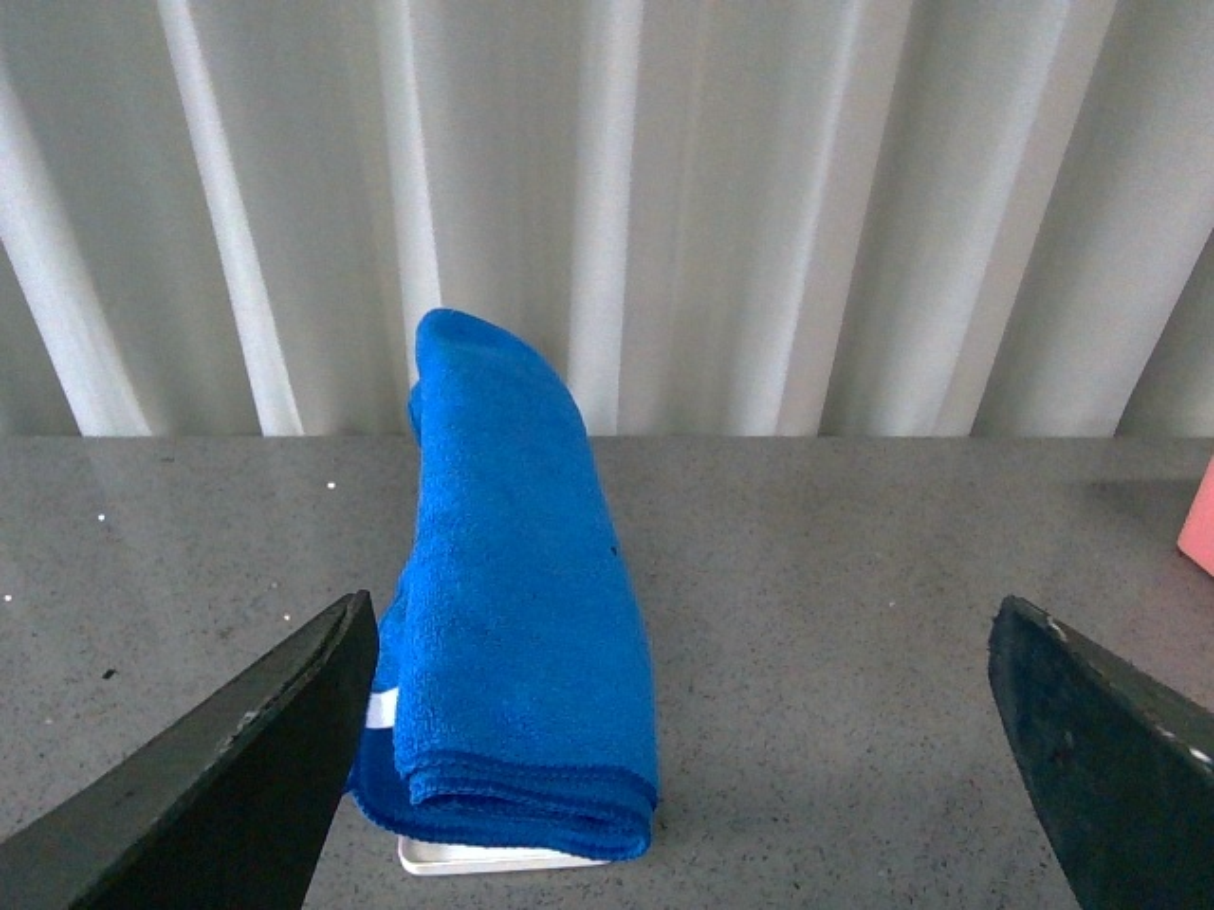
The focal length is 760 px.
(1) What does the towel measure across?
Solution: 111 millimetres
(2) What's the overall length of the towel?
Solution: 278 millimetres
